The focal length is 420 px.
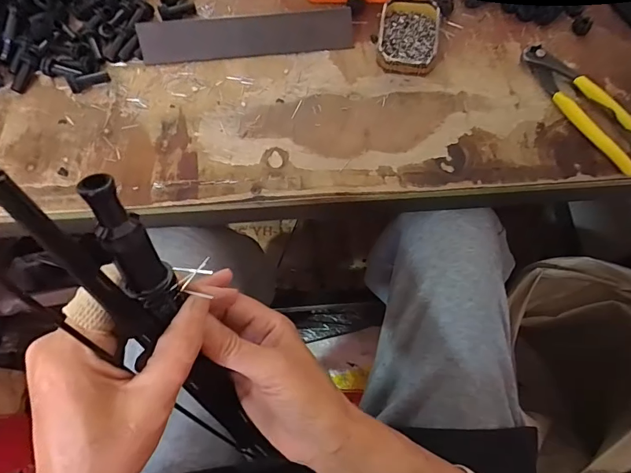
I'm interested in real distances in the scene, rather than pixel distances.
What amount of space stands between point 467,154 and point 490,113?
2.29 inches

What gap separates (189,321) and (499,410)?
32.6 cm

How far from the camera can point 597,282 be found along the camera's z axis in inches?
25.11

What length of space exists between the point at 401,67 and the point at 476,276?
224 mm

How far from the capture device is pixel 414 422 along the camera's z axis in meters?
0.410

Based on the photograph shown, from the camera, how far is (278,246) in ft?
3.665

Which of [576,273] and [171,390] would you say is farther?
[576,273]

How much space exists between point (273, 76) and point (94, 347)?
1.058ft

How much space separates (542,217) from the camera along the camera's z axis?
919 mm

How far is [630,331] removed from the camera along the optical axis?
0.605 metres

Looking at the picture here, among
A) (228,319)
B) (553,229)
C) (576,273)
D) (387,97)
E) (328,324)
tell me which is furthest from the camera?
(328,324)

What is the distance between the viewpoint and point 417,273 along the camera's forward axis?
42.6cm

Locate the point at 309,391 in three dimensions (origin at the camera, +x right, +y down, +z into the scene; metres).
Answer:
(-0.003, 0.096, 0.258)

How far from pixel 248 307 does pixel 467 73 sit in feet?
1.068

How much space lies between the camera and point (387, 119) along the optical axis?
0.411 m

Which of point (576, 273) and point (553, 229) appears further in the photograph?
point (553, 229)

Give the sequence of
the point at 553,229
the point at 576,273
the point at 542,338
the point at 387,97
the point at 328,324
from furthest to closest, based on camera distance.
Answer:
1. the point at 328,324
2. the point at 553,229
3. the point at 542,338
4. the point at 576,273
5. the point at 387,97

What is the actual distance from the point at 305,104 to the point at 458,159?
16.4 centimetres

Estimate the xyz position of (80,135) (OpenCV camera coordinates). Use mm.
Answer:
(-225, -98, 428)

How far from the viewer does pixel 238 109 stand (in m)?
0.429

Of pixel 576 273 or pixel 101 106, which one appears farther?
pixel 576 273

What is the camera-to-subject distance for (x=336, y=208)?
1.104 m

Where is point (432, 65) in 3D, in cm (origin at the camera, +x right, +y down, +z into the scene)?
(12.2, -17.9, 42.4)
